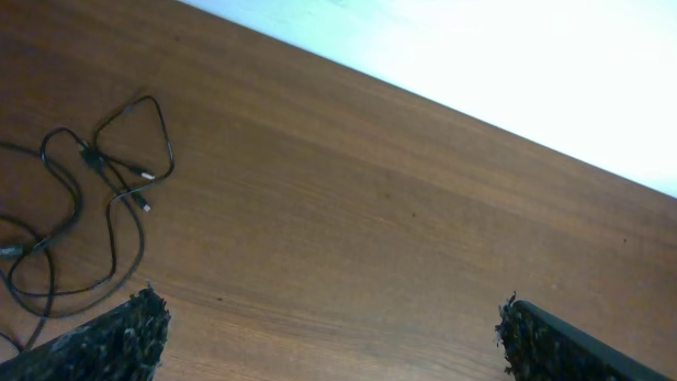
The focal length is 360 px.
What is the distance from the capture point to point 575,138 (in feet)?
2.03

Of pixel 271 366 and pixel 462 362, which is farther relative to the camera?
pixel 462 362

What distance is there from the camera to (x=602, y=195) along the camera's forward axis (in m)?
0.66

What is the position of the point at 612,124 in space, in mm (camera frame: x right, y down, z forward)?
(440, -105, 559)

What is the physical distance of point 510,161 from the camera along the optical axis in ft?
2.07

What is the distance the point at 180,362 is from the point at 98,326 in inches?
17.05

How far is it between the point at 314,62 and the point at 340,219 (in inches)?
10.37

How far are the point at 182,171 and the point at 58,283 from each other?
0.640 feet

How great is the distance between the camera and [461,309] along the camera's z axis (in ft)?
1.77

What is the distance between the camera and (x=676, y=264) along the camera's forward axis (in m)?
0.67

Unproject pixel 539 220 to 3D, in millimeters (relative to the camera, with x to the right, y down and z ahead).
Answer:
(352, 52, 616)

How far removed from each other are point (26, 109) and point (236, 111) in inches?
10.42

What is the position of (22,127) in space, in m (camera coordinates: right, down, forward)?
(-0.408, -0.081, 0.461)

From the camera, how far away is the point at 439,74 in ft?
1.84

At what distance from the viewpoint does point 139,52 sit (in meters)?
0.52

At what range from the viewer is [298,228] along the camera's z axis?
51.3cm

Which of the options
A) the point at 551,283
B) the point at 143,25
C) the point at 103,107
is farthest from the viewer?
the point at 551,283

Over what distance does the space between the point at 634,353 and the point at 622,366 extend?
29.20 inches

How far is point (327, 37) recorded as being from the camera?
1.809 ft

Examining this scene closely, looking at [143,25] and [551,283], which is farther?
[551,283]

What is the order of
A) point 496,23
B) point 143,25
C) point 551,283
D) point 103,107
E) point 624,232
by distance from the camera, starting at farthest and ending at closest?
point 624,232
point 551,283
point 143,25
point 103,107
point 496,23

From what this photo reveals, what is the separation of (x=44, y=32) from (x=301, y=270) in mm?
488

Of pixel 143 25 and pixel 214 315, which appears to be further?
pixel 143 25
